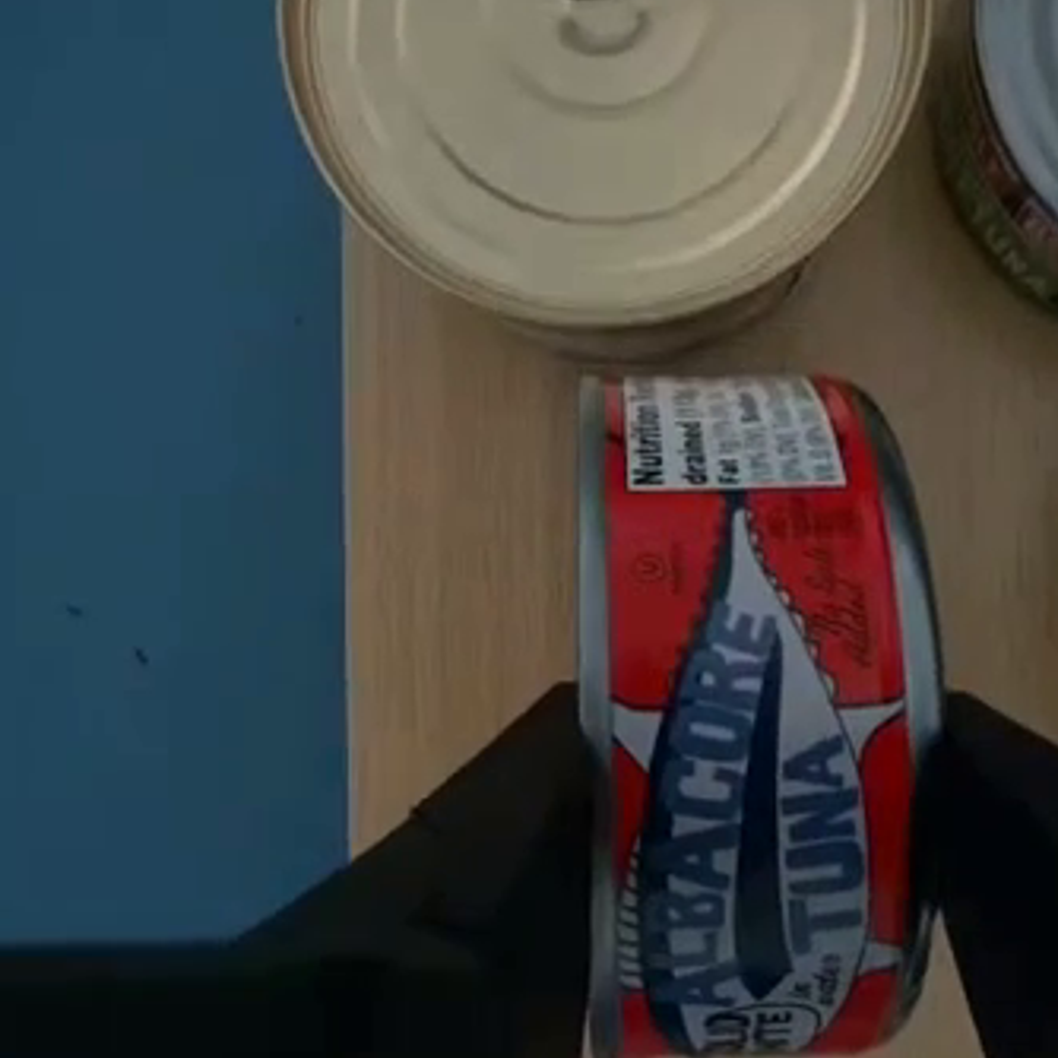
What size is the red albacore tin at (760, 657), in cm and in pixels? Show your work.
Real size ≈ 6.9 cm
Edge pixels: (760, 378), (760, 1053)
Size in the image = 1053 - 378 = 675 px
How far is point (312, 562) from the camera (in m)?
0.22
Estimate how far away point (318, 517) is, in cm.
22.1
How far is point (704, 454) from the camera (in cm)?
10.2
